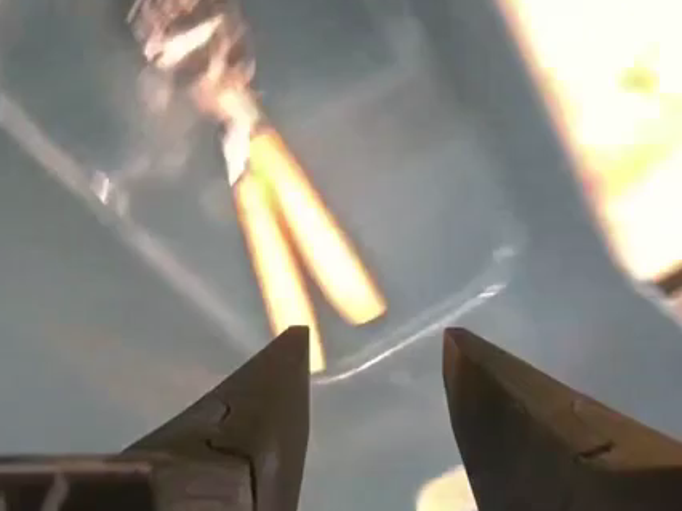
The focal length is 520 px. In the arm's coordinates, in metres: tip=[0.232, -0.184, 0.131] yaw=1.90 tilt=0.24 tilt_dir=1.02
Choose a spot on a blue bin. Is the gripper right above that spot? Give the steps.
Blue bin: at (55, 285)
Spot straight below the gripper: (307, 147)
Gap right in the image ≈ -0.096 m
Gap up in the image ≈ -0.027 m
Image right, in the arm's axes = (cos(yaw), sin(yaw)) = (cos(1.90), sin(1.90)) = (-0.323, 0.946)
Image up, in the arm's axes = (-sin(yaw), cos(yaw)) = (-0.946, -0.323)
Move = gap right · image right + gap up · image up = -0.096 · (-0.323, 0.946) + (-0.027) · (-0.946, -0.323) = (0.057, -0.082) m
New position = tip + move = (0.232, -0.184) + (0.057, -0.082) = (0.289, -0.266) m
Distance to move = √(0.057² + (-0.082)²) = 0.100 m
Lined up (within 0.02 m)? 0.100 ≥ 0.02, so no
